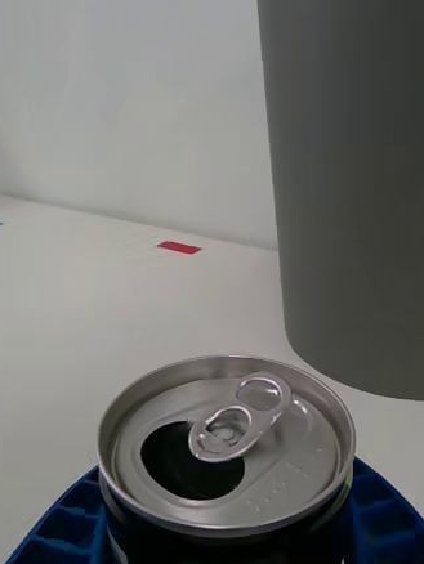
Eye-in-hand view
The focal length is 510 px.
Which of pixel (384,124) and pixel (4,229) is at the front, depth-wise? Reply in plain English.
Answer: When pixel (384,124) and pixel (4,229) are compared by distance to the camera, the closer is pixel (384,124).
Which is at a greater distance from the camera, pixel (285,469) or pixel (90,247)? Reply in plain English.
Answer: In terms of distance to the camera, between pixel (285,469) and pixel (90,247) the larger belongs to pixel (90,247).
Checking: how far is pixel (85,383) from my camera right now? Reply in plain English.
Answer: As far as I can tell, pixel (85,383) is 298 mm from the camera.
